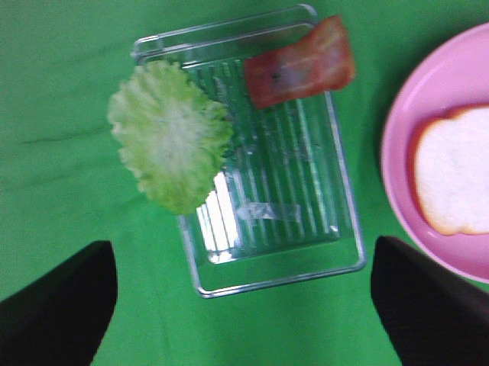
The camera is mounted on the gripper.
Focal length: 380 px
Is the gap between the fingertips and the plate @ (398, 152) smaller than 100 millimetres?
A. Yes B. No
B
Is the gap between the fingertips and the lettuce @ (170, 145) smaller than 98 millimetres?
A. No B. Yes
A
